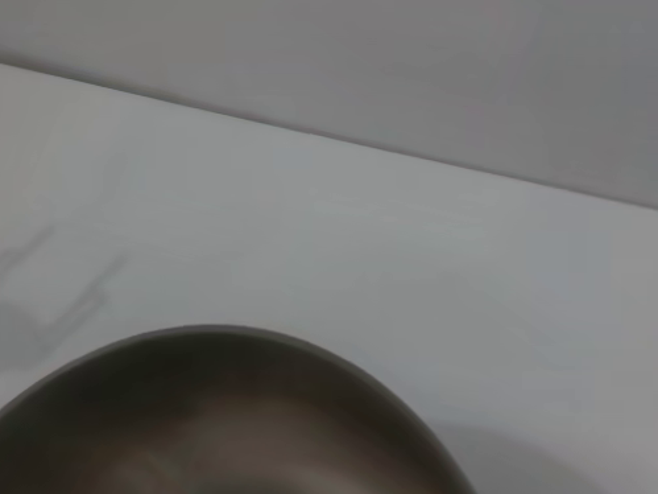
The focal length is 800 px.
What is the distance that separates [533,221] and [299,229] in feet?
0.438

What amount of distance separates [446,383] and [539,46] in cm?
17.1

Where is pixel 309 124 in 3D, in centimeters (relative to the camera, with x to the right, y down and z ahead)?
(-1.3, -8.1, 53.2)

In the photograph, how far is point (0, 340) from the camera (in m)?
0.454

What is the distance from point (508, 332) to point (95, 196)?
28.2cm

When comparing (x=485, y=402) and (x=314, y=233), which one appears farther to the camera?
(x=314, y=233)

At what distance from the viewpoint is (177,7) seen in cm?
50.3

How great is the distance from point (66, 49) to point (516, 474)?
445 millimetres

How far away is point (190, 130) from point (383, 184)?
0.151m

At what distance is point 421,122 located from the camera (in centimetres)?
47.9

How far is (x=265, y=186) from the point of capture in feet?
1.648

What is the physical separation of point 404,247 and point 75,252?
0.202 metres

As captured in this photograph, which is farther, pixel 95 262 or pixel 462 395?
pixel 95 262

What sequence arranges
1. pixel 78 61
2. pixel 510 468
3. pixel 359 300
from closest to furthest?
pixel 510 468
pixel 359 300
pixel 78 61

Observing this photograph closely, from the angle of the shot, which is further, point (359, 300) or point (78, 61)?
point (78, 61)

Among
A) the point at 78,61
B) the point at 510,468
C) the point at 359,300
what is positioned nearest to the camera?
the point at 510,468

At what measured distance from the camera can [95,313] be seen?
455 mm

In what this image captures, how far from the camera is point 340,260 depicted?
0.452 metres

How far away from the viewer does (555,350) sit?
39.2 cm

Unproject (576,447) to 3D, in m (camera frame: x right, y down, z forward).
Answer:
(0.111, 0.089, 0.359)

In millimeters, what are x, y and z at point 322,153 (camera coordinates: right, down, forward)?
(-4, -60, 513)

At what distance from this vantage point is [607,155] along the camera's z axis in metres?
0.432

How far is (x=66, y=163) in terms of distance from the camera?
55.3cm
